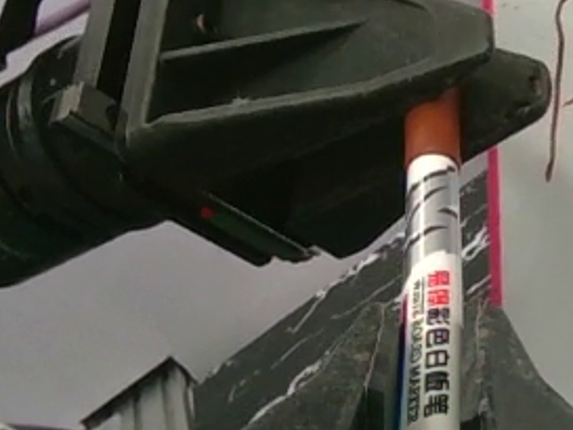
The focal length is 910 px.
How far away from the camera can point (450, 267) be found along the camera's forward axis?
0.150m

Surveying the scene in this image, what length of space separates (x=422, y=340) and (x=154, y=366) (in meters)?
0.725

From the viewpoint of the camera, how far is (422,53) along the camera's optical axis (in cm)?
18.4

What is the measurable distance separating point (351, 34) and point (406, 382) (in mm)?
96

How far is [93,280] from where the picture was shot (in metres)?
0.805

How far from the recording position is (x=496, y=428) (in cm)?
8.8

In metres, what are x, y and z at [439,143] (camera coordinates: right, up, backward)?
(0.030, 0.014, -0.178)

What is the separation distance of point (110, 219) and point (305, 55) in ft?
0.298

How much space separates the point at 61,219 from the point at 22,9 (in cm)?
6.3

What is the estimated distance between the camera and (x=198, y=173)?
212mm

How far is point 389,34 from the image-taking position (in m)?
0.192

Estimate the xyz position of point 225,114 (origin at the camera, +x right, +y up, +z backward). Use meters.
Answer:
(-0.012, 0.021, -0.198)

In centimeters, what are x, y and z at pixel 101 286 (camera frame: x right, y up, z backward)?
(-14.8, -6.0, -80.9)

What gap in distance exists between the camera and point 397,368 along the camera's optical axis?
12.5cm

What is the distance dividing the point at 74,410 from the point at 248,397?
20.1 cm

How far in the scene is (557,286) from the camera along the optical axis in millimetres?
349

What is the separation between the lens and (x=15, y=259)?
298 millimetres
